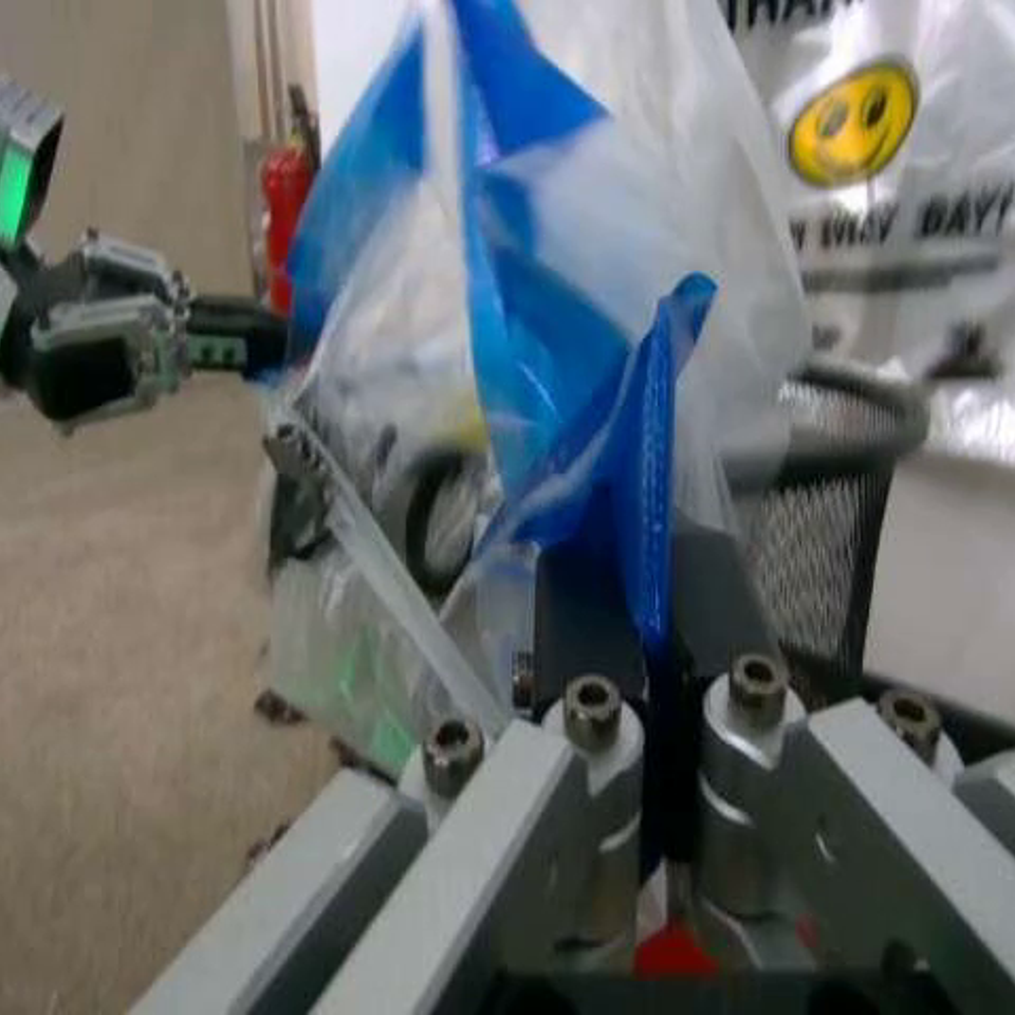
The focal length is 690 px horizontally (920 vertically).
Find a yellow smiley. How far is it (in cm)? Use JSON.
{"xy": [851, 127], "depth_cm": 48.3}
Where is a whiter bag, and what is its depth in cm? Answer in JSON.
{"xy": [950, 127], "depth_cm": 42.1}
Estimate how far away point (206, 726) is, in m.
0.606
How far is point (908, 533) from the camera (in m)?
0.518
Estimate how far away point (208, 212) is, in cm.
205.1
